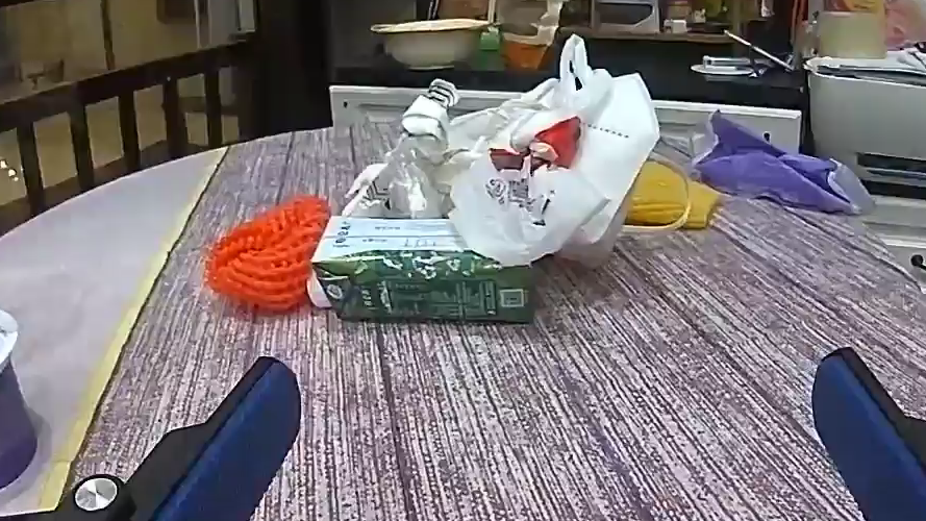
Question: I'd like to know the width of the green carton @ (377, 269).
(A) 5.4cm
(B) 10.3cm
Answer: (A) 5.4cm

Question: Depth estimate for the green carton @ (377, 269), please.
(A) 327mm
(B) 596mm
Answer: (A) 327mm

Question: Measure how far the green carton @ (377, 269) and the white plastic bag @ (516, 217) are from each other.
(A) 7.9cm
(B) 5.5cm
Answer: (A) 7.9cm

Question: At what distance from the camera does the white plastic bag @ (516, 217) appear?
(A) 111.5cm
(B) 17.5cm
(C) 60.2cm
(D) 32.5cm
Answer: (D) 32.5cm

